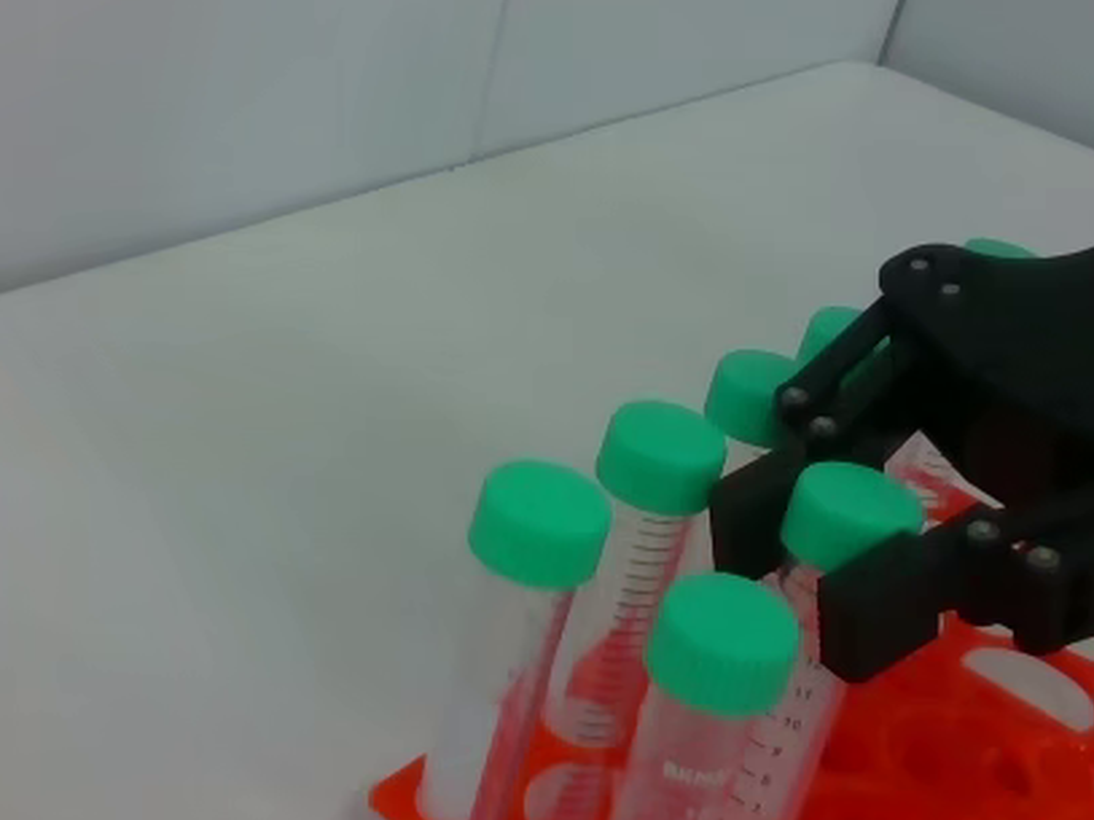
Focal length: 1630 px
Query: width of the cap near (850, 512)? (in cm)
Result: 2 centimetres.
